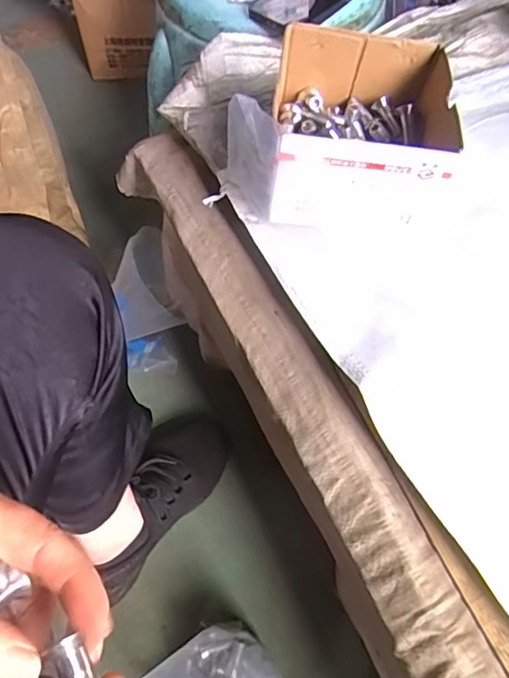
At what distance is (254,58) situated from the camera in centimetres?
57.6

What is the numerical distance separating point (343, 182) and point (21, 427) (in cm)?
27.4

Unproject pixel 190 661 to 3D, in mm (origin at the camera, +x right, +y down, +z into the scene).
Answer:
(-64, 321, 537)

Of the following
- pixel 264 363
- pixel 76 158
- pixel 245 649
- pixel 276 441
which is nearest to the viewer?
pixel 264 363

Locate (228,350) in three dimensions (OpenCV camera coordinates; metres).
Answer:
(-0.029, 0.013, 0.613)

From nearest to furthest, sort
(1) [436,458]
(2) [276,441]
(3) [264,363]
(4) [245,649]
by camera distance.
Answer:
1. (1) [436,458]
2. (3) [264,363]
3. (4) [245,649]
4. (2) [276,441]

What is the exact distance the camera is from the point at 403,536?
0.35 metres

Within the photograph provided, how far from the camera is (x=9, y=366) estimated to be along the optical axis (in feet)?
1.06

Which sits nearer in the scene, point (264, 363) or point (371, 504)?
point (371, 504)

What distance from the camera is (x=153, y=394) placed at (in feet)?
2.41

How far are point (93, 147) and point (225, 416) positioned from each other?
0.60 meters

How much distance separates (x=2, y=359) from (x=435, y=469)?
0.929 ft

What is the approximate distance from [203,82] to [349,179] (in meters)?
0.24

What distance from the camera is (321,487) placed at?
390 millimetres

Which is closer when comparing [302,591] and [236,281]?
[236,281]

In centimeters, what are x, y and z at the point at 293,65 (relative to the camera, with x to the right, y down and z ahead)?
(3.3, -23.1, 45.6)

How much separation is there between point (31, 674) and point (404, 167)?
0.35 m

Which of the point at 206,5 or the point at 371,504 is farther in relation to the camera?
the point at 206,5

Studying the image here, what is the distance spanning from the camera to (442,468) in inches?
14.17

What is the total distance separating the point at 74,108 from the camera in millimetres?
1066

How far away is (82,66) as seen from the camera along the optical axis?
3.492 feet

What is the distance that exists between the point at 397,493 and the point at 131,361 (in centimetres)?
44.8

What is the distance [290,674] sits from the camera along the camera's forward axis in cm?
57.3
